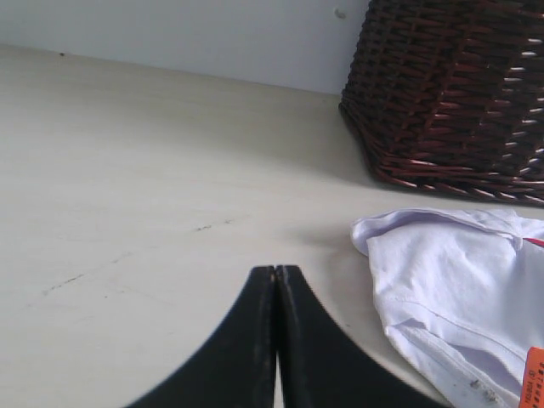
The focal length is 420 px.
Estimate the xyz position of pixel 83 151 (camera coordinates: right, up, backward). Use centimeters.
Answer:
(-19.7, 3.5, -44.4)

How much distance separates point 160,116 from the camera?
1.762 feet

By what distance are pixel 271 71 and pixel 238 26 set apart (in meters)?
0.09

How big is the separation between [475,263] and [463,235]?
0.03m

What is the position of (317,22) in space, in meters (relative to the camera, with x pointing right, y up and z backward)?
(0.072, 0.250, -0.646)

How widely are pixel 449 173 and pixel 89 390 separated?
1.344ft

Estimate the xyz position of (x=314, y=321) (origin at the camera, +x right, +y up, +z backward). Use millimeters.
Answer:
(9, -28, -85)

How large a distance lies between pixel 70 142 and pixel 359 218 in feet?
1.05

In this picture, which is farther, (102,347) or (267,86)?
(267,86)

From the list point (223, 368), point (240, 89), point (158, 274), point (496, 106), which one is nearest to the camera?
point (223, 368)

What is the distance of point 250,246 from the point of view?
37.4cm

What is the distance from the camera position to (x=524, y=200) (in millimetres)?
514

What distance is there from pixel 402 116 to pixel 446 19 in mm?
104

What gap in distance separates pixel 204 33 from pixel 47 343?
0.50 metres

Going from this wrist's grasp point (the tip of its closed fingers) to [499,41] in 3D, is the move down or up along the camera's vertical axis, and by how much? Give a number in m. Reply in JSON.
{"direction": "up", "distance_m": 0.164}

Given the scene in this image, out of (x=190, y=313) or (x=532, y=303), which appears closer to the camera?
(x=190, y=313)

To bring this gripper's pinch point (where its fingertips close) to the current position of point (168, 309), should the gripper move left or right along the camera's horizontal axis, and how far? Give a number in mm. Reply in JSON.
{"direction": "left", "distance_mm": 75}

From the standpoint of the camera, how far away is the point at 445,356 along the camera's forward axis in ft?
1.03

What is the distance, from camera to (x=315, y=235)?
40.4 cm

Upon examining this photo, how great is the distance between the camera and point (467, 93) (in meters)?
0.42

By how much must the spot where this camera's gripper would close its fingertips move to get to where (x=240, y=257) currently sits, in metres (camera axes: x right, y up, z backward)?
(-0.027, -0.031, -0.241)

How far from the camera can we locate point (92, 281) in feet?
1.03

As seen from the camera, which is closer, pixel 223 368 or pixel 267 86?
pixel 223 368

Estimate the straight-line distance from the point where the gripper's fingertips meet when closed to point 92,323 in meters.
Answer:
0.22

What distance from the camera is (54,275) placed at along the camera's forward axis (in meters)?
0.31

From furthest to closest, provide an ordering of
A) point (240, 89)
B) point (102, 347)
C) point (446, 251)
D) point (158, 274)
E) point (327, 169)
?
1. point (240, 89)
2. point (327, 169)
3. point (446, 251)
4. point (158, 274)
5. point (102, 347)

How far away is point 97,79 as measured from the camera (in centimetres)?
58.8
